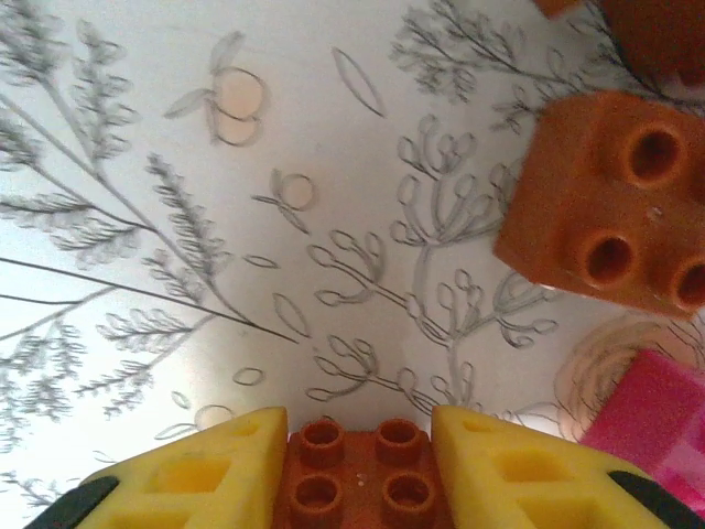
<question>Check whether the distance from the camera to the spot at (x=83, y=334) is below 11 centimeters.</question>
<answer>yes</answer>
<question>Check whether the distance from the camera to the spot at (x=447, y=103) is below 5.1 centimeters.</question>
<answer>no</answer>
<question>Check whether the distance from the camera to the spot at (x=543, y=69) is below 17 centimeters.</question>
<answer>yes</answer>
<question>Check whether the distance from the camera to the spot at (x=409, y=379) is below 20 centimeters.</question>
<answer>yes</answer>
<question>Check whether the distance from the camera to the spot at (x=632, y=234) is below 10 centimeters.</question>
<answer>yes</answer>
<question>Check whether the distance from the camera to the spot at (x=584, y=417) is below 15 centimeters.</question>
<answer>yes</answer>
